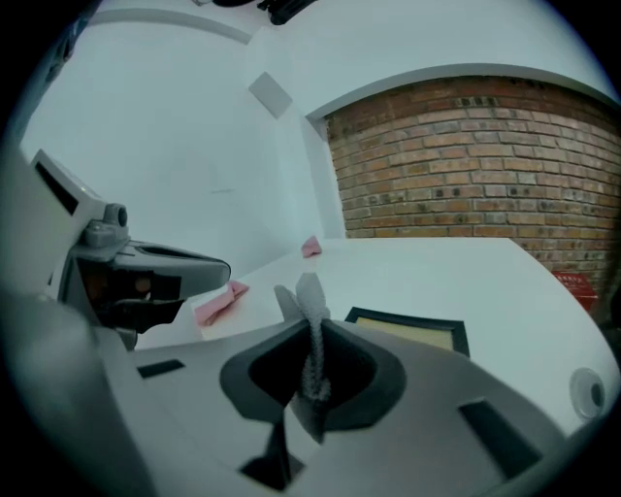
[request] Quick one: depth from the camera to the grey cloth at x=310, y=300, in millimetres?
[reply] 116 mm
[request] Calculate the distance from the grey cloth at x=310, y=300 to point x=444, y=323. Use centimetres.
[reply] 16.7 cm
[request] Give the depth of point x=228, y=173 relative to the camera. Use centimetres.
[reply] 48.3 cm
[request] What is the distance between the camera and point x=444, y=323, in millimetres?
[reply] 131 mm
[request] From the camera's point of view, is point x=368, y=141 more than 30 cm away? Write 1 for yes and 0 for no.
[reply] 1
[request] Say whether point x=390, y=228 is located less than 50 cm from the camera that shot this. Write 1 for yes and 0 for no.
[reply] 0
